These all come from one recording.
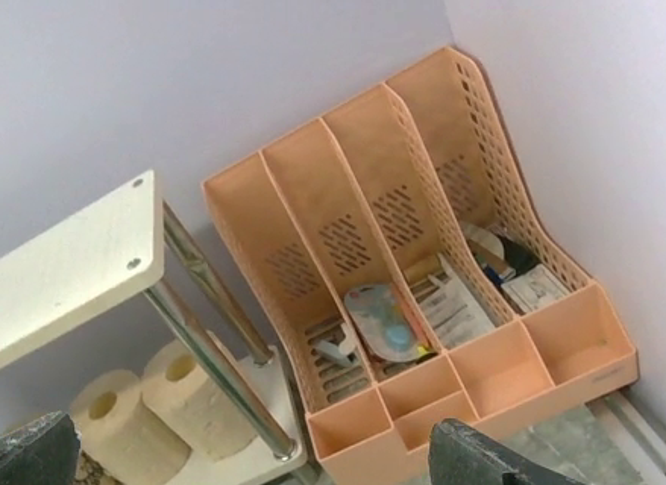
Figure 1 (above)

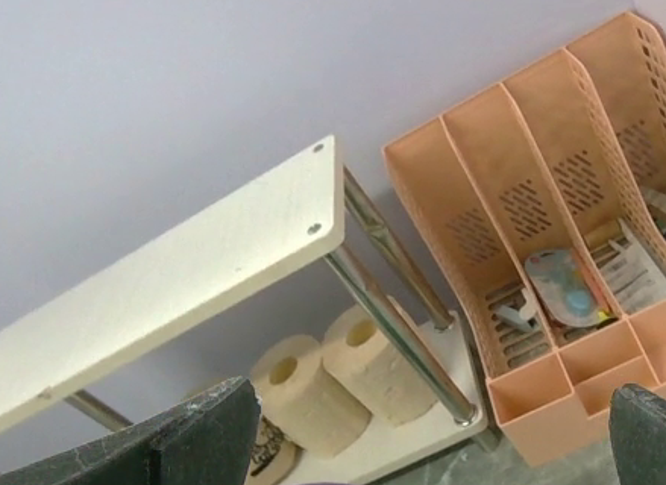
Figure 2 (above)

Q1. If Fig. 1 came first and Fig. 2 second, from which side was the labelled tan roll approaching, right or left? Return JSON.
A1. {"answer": "left"}

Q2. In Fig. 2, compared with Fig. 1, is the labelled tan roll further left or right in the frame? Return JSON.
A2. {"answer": "right"}

